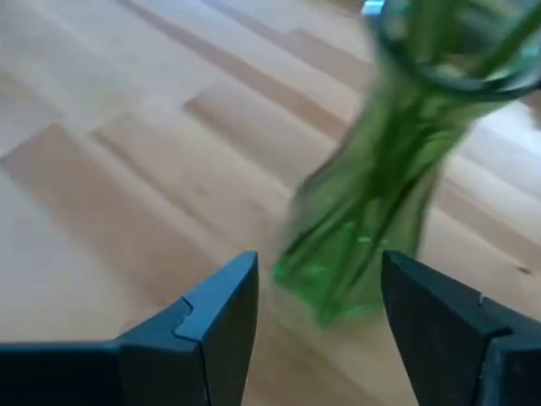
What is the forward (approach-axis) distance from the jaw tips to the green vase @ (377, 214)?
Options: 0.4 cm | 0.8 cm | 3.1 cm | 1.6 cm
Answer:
3.1 cm
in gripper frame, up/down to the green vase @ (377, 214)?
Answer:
Up: 0.4 cm.
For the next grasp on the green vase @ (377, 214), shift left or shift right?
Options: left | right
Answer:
right
